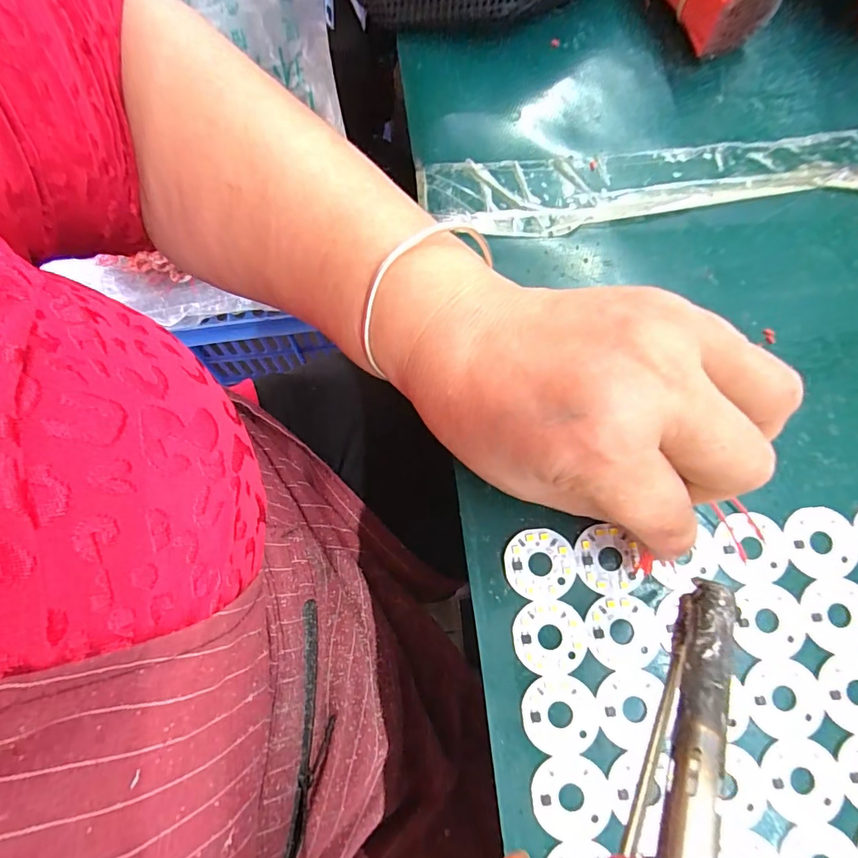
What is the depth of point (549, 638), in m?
0.188
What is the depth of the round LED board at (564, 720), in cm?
18.4
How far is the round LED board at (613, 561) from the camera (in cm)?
19.5
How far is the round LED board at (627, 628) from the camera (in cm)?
18.9
